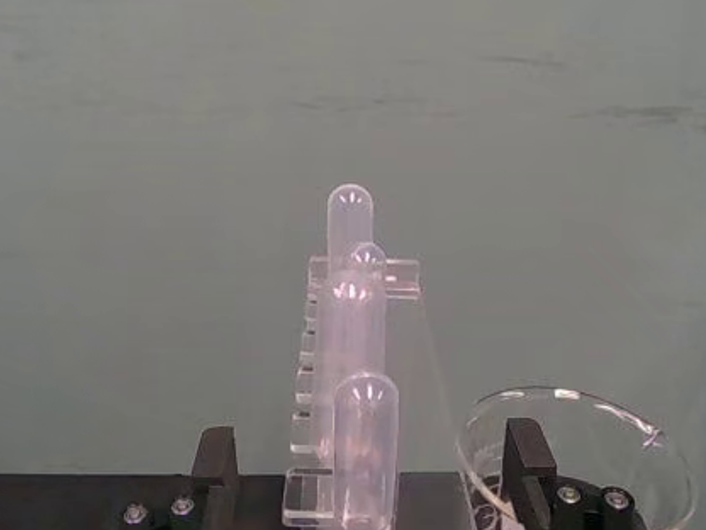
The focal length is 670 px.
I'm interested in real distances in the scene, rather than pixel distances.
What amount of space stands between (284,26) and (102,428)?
0.55 meters

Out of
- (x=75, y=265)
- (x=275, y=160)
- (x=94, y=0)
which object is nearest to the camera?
(x=94, y=0)

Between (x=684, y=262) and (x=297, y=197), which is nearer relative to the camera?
(x=297, y=197)

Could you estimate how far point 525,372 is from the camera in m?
0.85

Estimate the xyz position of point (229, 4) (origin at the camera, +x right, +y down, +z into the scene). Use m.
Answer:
(-0.118, -0.251, 0.622)

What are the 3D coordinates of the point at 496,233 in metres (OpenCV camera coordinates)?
(0.160, -0.036, 0.749)

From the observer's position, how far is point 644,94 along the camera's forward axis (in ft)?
2.21

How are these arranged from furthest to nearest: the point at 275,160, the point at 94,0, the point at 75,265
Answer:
1. the point at 75,265
2. the point at 275,160
3. the point at 94,0

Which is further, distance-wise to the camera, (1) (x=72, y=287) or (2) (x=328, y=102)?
(1) (x=72, y=287)

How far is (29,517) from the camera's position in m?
0.38

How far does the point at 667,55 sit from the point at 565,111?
11.3cm

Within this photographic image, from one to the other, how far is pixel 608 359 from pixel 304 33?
0.54 metres

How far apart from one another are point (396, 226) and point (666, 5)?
0.35 meters

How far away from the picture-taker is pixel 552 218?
0.74 metres

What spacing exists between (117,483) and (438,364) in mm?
493

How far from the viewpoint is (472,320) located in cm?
80.6

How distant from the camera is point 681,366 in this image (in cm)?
85.7

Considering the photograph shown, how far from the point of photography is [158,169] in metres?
0.70

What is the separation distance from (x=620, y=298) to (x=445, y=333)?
21.0cm

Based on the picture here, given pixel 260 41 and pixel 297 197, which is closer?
pixel 260 41

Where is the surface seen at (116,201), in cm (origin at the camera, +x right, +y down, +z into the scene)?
(-25.6, -6.9, 71.5)

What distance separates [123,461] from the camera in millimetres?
887

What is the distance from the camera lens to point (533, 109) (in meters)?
0.68
